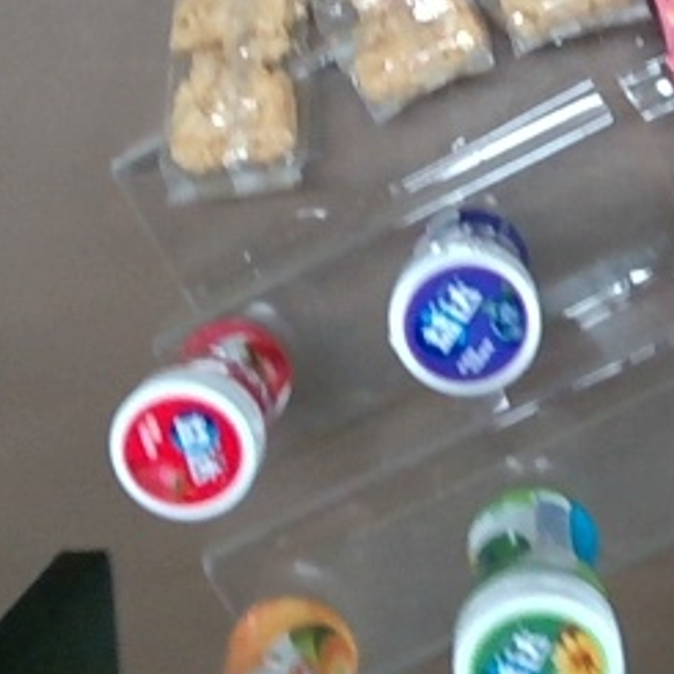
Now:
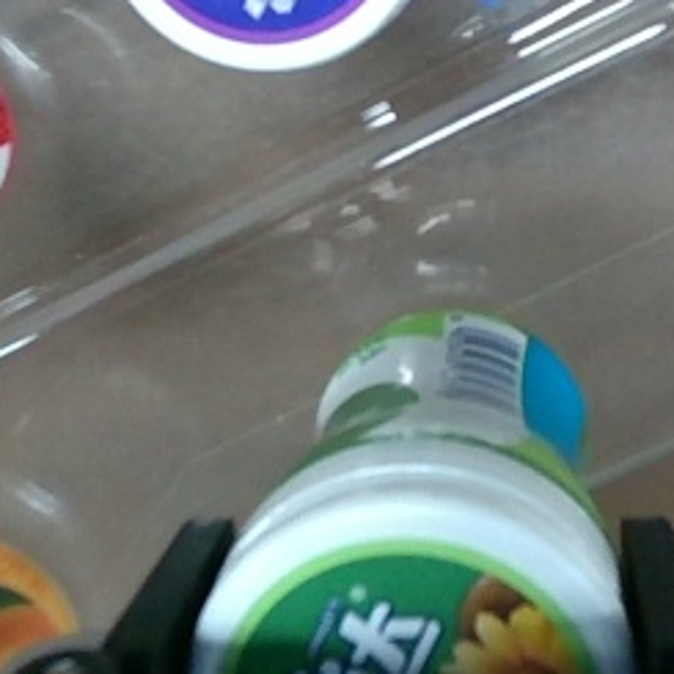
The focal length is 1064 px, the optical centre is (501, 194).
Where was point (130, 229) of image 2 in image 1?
[315, 396]
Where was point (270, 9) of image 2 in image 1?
[470, 371]
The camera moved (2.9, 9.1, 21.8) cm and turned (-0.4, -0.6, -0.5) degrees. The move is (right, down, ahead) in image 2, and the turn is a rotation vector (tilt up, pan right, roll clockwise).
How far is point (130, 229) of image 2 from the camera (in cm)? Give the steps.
Match in image 1: (315, 396)
Lens distortion: small
Without the rotation = (315, 396) rotated by (0.4, 0.6, 0.5) degrees = (325, 386)
Shift in x = 325 - 130 = 195 px
Pixels from centre = 325 - 501 = -176 px
Depth = (focal length * move right - pixels from centre * move ahead) / shift = (1064 * 2.9 - (-176) * 21.8) / 195 = (3085.6 - (-3836.8)) / 195 = 6922.4 / 195 = 35.5 cm
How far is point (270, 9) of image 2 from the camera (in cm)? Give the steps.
Match in image 1: (470, 371)
Lens distortion: small
Without the rotation = (470, 371) rotated by (0.4, 0.6, 0.5) degrees = (480, 363)
Shift in y = 363 - 9 = 354 px
Pixels from centre = 363 - 194 = 169 px
Depth = (focal length * move down - pixels from centre * move ahead) / shift = (1064 * 9.1 - 169 * 21.8) / 354 = (9682.4 - 3684.2) / 354 = 5998.2 / 354 = 16.9 cm
